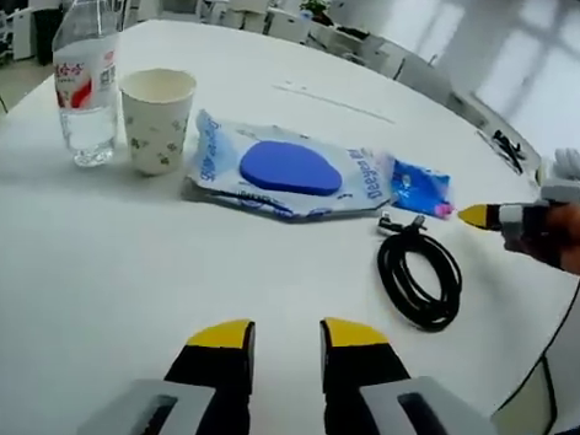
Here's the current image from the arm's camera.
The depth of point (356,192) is 28.2 centimetres.
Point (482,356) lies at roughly 19.2 centimetres from the camera.
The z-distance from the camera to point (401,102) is 73.1 centimetres.
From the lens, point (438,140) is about 59.9 centimetres away.
